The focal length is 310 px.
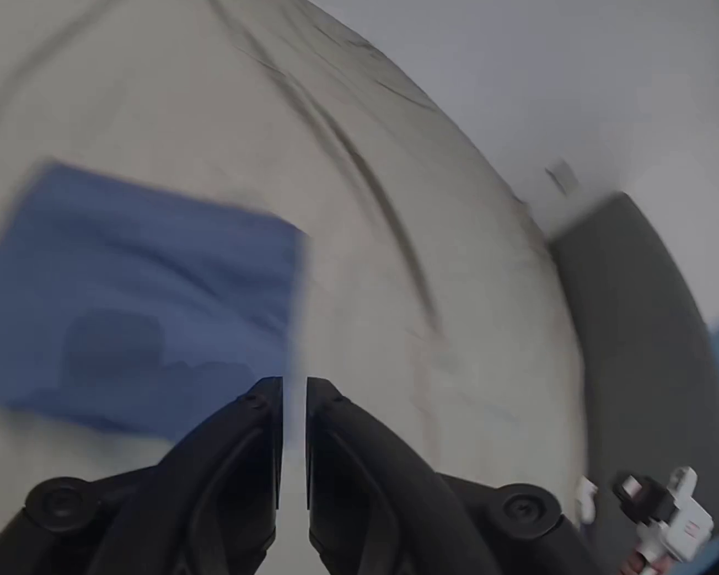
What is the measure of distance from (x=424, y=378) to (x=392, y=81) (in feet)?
3.14

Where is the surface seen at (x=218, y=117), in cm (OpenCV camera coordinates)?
(-16.5, -20.4, 31.0)

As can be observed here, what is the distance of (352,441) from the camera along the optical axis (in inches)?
2.94

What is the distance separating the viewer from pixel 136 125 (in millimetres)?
228

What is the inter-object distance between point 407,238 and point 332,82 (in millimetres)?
406

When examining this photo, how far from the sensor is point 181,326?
0.649ft

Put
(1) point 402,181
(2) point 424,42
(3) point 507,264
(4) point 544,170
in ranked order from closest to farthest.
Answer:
(1) point 402,181 < (3) point 507,264 < (2) point 424,42 < (4) point 544,170

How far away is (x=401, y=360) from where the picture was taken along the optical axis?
349mm

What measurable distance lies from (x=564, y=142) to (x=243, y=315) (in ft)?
4.96

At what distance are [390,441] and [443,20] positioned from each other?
1385 millimetres

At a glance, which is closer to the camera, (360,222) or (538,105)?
(360,222)

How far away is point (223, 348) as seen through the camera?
218 mm

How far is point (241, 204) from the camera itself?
285 millimetres

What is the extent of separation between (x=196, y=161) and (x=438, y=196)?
1.645 ft

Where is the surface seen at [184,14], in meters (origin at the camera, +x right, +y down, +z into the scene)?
(-0.304, -0.509, 0.362)

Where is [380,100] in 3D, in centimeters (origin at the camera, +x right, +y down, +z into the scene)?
(7.2, -47.9, 72.0)

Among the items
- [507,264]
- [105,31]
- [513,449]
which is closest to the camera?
[105,31]

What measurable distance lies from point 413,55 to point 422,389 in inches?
49.49

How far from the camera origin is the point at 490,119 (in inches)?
45.75

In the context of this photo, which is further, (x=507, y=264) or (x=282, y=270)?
(x=507, y=264)

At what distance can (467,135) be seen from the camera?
4.073ft

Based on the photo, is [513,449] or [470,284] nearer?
[513,449]

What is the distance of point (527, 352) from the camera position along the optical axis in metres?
0.63
